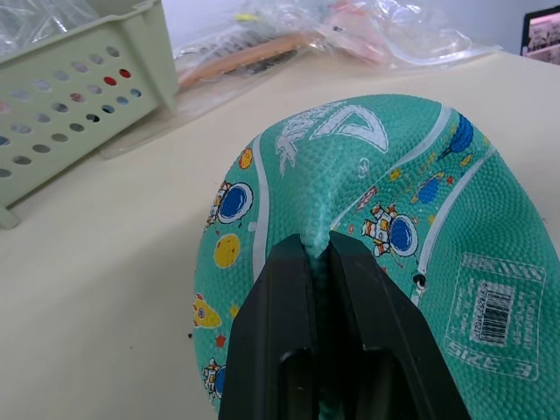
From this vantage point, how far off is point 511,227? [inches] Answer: 6.2
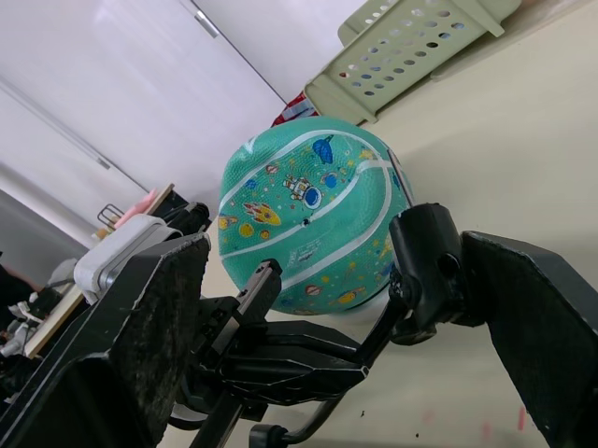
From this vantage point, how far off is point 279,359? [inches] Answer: 6.2
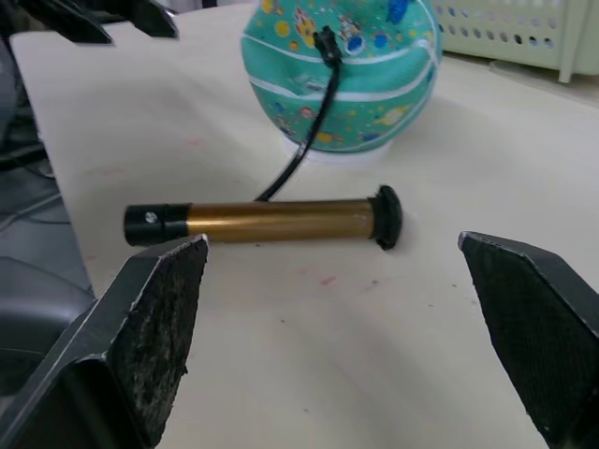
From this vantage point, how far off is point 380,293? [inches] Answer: 9.1
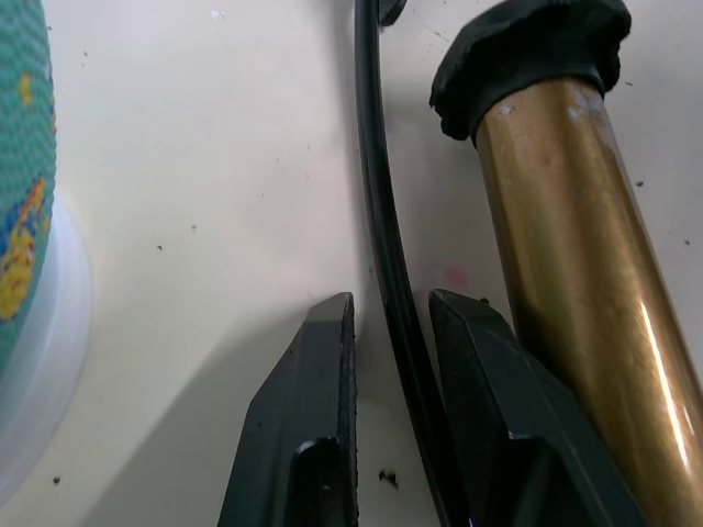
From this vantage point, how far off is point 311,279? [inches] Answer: 4.2
